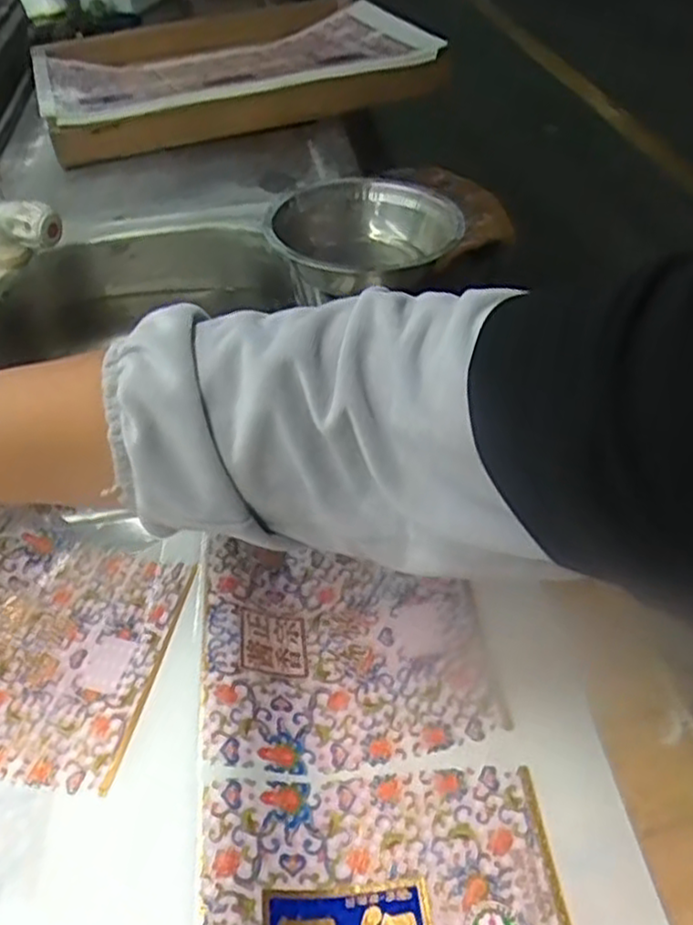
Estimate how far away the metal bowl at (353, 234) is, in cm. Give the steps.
Edges: (275, 249), (464, 217)
Actual span ≈ 16.5 cm
Apparent span = √((464 − 275)² + (249 − 217)²) = 192 px
Focal length ≈ 730 px
Distance = focal length × actual span ÷ apparent span = 730 × 16.5 ÷ 192 = 62.7 cm
